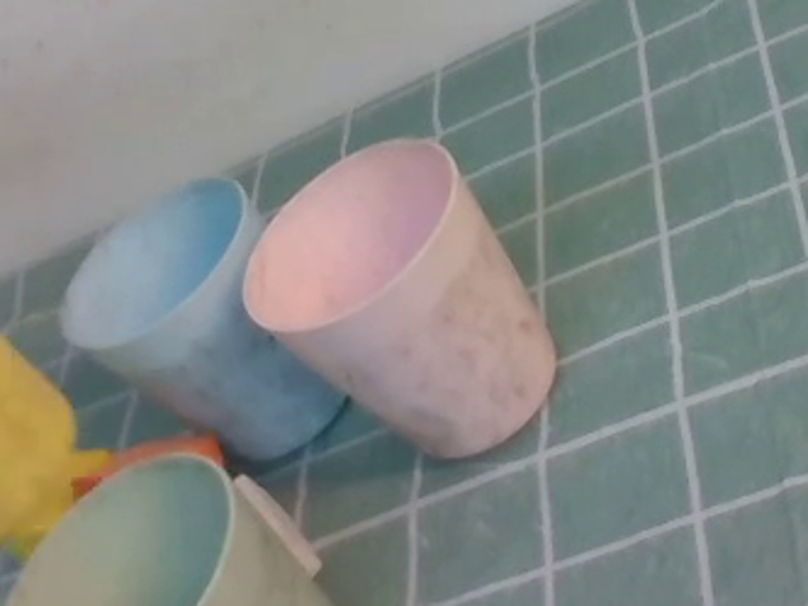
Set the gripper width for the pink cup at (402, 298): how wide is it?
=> about 66 mm
